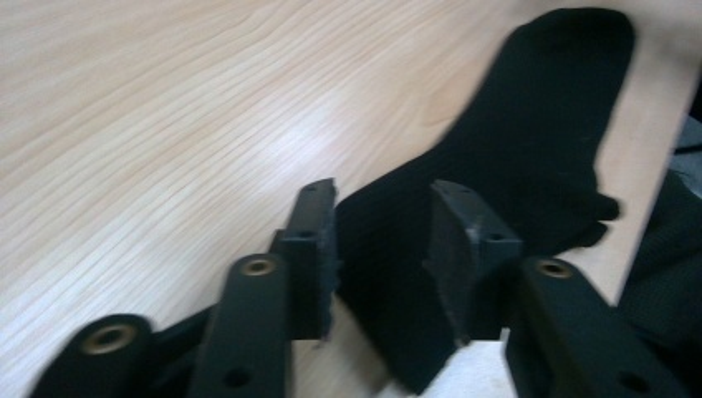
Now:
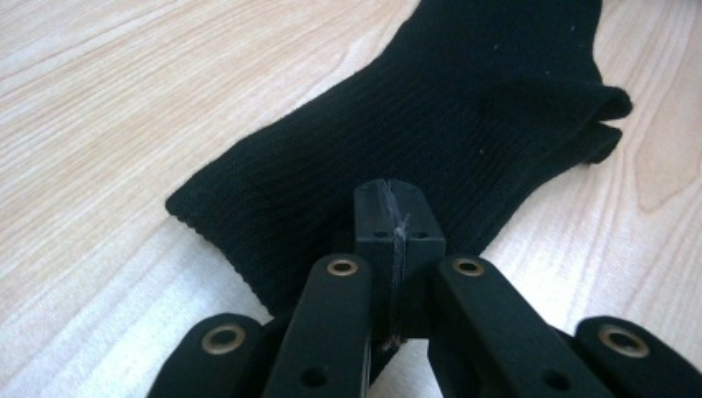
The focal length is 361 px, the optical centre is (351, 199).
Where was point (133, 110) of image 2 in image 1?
[91, 30]
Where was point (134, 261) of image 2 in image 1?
[81, 113]
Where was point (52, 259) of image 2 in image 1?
[24, 106]
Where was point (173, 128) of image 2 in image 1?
[119, 45]
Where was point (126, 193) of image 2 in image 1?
[80, 77]
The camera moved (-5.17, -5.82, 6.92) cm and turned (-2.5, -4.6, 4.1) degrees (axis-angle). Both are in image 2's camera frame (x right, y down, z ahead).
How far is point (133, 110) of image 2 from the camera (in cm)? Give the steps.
Match in image 1: (91, 30)
Lens distortion: small
With the camera's turn undone = (91, 30) rotated by (2.5, 4.6, -4.1) degrees = (117, 38)
Parallax in y = 38 - 110 = -72 px
Pixels from centre = 38 - 199 = -161 px
Depth = (focal length * move down - pixels from centre * move ahead) / parallax = (361 * (-5.82) - (-161) * 6.92) / (-72) = (-2101.02 - (-1114.12)) / (-72) = -986.9 / (-72) = 13.7 cm
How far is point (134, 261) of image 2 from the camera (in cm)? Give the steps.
Match in image 1: (81, 113)
Lens distortion: small
With the camera's turn undone = (81, 113) rotated by (2.5, 4.6, -4.1) degrees = (116, 119)
Parallax in y = 119 - 261 = -142 px
Pixels from centre = 119 - 199 = -80 px
Depth = (focal length * move down - pixels from centre * move ahead) / parallax = (361 * (-5.82) - (-80) * 6.92) / (-142) = (-2101.02 - (-553.6)) / (-142) = -1547.42 / (-142) = 10.9 cm
